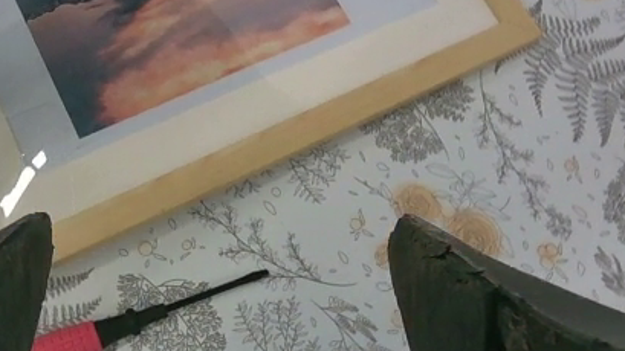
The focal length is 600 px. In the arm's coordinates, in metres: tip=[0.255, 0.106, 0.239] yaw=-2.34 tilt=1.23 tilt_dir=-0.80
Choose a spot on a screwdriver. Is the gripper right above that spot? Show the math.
Screwdriver: pixel (64, 348)
Where the gripper would land: (186, 313)
Error right in the image ≈ -0.068 m
Error up in the image ≈ -0.021 m
Image right, in the arm's axes = (cos(yaw), sin(yaw)) = (cos(-2.34), sin(-2.34)) = (-0.696, -0.718)
Image up, in the arm's axes = (-sin(yaw), cos(yaw)) = (0.718, -0.696)
Move = error right × image right + error up × image up = -0.068 × (-0.696, -0.718) + (-0.021) × (0.718, -0.696) = (0.032, 0.063) m
Goal = tip + move = (0.255, 0.106) + (0.032, 0.063) = (0.287, 0.169) m
Length of the move = √(0.032² + 0.063²) = 0.071 m
Lined up (within 0.02 m)? 0.071 ≥ 0.02, so no
